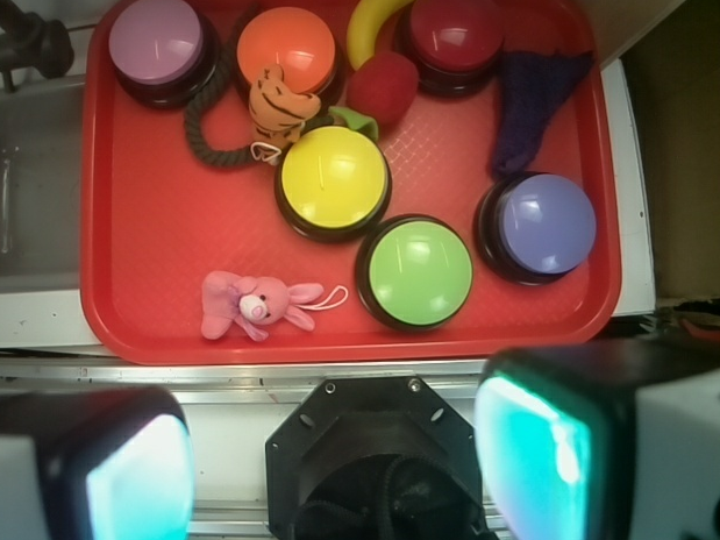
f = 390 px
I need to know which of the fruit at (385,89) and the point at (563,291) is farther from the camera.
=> The point at (563,291)
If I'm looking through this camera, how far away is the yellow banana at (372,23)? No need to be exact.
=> 283 millimeters
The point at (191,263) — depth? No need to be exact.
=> 283 millimeters
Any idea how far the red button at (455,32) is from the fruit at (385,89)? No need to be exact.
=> 73 millimeters
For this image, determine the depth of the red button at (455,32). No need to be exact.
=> 275 millimeters
